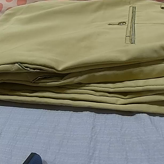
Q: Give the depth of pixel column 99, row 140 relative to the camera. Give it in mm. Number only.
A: 120
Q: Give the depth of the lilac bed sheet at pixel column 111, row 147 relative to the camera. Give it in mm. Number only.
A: 114
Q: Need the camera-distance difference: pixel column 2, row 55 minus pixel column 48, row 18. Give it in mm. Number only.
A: -79
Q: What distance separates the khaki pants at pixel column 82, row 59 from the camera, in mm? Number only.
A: 146
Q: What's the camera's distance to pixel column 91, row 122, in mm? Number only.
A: 133
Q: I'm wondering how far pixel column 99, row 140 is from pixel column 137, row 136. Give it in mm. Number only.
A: 30
